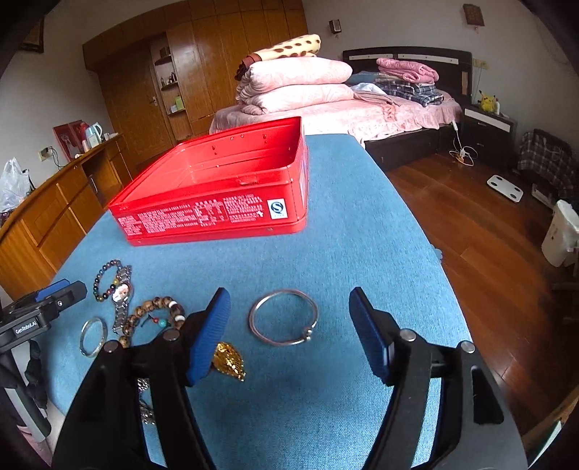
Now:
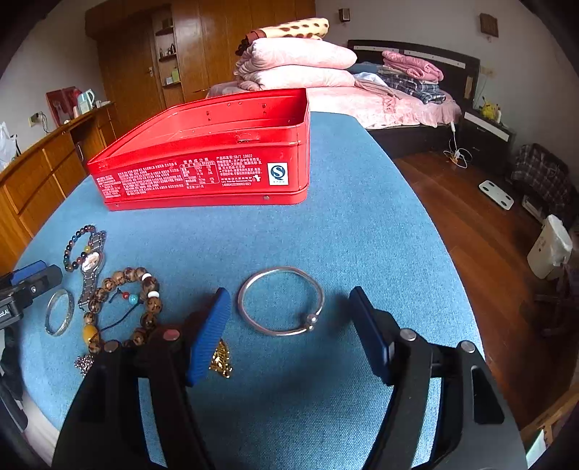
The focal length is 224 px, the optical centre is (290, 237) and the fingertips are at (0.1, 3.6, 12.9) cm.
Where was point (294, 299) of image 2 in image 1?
[295, 316]
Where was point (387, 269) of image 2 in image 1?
[376, 284]
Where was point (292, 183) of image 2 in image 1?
[291, 216]
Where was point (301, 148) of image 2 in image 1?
[294, 185]
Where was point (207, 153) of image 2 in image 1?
[215, 195]
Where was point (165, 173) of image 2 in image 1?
[180, 214]
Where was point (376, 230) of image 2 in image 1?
[368, 249]
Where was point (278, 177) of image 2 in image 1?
[278, 212]
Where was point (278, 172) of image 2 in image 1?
[277, 208]
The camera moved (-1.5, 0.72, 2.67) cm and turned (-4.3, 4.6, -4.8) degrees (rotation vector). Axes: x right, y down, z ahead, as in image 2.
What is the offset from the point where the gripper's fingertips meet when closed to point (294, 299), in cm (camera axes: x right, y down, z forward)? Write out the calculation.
Same point in image 1: (295, 316)
Lens distortion: small
Corrected for the turn = (295, 316) rotated by (4.3, -4.6, 4.8) degrees = (271, 297)
Disparity in x = 271 − 294 = -23 px
Pixels from centre = 271 − 290 = -19 px
Depth = (focal length × move right − pixels from centre × move ahead) / disparity = (224 × (-1.5) − (-19) × 2.67) / (-23) = (-336 − (-50.73)) / (-23) = -285.27 / (-23) = 12.4 cm
Right of the camera ≈ 0.2 cm
Down from the camera ≈ 3.6 cm
From the fingertips = (right, down, depth) − fingertips = (0.2, 3.6, 12.4) − (0.1, 3.6, 12.9) = (0.1, 0.0, -0.5) cm
Is that point where the fingertips would close? yes
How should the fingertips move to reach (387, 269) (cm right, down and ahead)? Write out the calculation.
Same point in image 1: (376, 284)
Lens distortion: small
Corrected for the turn = (376, 284) rotated by (4.3, -4.6, 4.8) degrees = (352, 272)
Disparity in x = 352 − 387 = -35 px
Pixels from centre = 352 − 290 = 62 px
Depth = (focal length × move right − pixels from centre × move ahead) / disparity = (224 × (-1.5) − 62 × 2.67) / (-35) = (-336 − 165.54) / (-35) = -501.54 / (-35) = 14.3 cm
Right of the camera ≈ 6.7 cm
Down from the camera ≈ 2.2 cm
From the fingertips = (right, down, depth) − fingertips = (6.7, 2.2, 14.3) − (0.1, 3.6, 12.9) = (6.6, -1.4, 1.4) cm
Is that point where the fingertips would close? no
